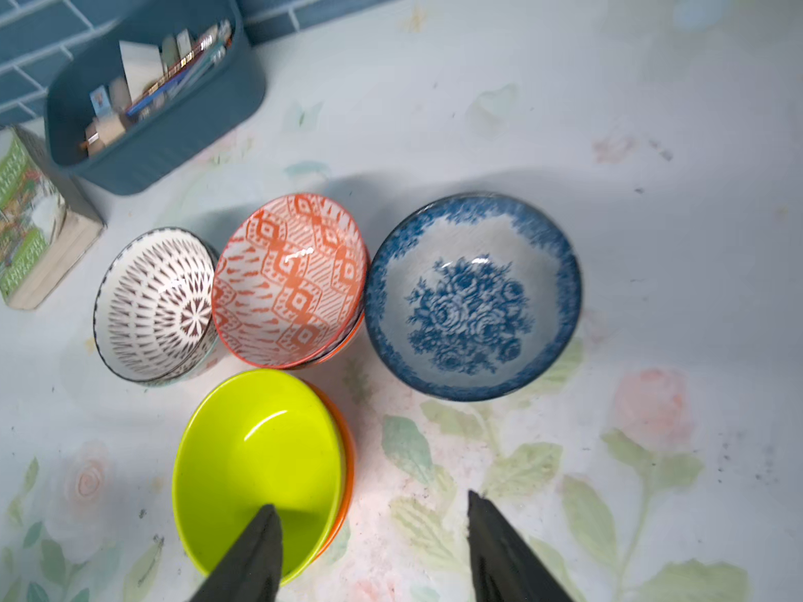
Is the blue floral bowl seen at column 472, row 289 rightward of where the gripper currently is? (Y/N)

Y

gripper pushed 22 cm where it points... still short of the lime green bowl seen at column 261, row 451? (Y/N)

N

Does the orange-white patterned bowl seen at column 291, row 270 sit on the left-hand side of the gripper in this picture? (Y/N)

Y

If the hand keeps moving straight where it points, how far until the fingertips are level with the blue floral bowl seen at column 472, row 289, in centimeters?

16.7 cm

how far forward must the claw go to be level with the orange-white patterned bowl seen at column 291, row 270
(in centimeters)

21.1 cm

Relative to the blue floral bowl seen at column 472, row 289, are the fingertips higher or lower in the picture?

lower

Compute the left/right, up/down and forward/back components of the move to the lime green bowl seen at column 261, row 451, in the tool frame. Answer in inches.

left: 3.1 in, down: 4.3 in and forward: 4.9 in

